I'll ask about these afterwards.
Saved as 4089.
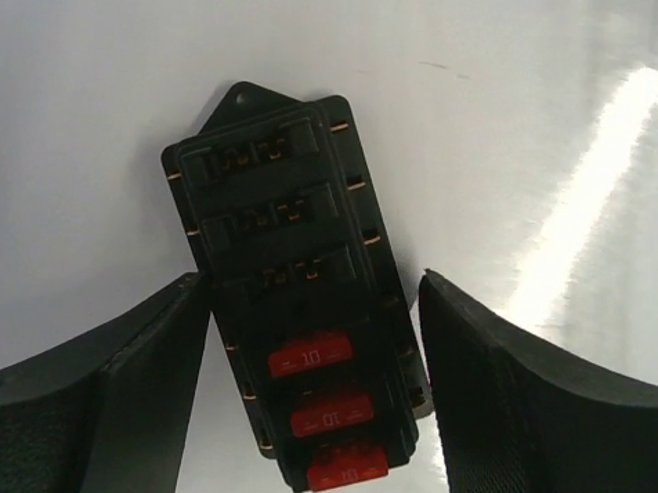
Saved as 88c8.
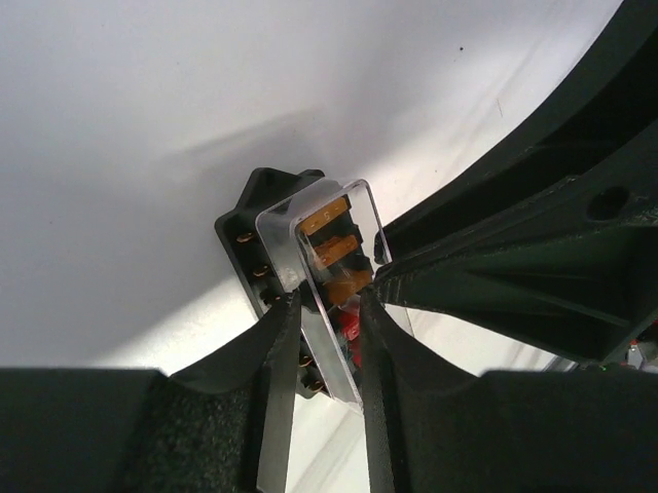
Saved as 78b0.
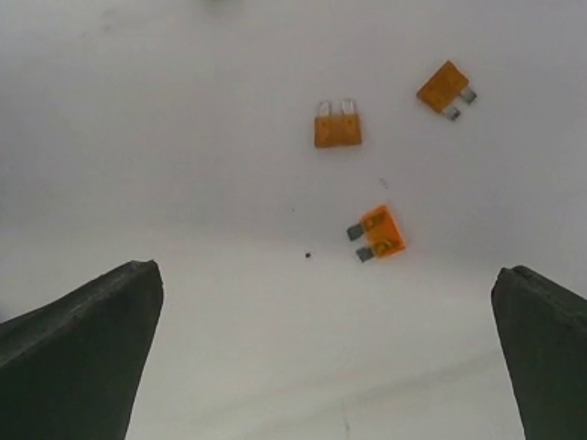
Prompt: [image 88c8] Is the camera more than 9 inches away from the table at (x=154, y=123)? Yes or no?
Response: No.

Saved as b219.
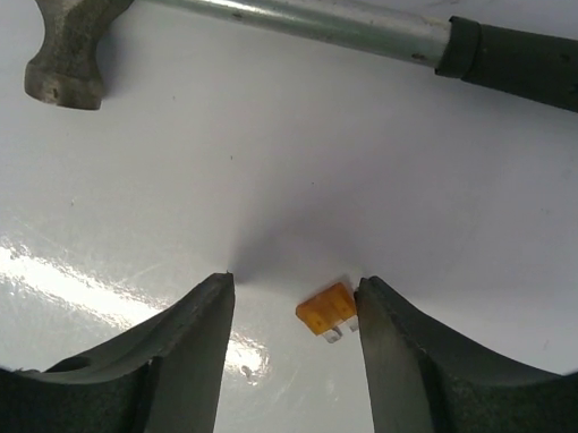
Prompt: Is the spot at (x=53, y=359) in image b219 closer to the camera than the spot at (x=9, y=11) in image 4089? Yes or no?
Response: No.

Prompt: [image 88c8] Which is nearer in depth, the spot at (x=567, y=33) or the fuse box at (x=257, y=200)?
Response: The fuse box at (x=257, y=200).

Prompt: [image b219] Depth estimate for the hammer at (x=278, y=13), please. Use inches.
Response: 4.6 inches.

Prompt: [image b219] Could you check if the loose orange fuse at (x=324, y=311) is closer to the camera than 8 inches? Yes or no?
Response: Yes.

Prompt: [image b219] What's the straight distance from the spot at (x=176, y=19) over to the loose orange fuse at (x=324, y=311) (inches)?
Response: 4.0 inches.

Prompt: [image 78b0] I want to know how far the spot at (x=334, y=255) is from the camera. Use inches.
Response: 9.1 inches.

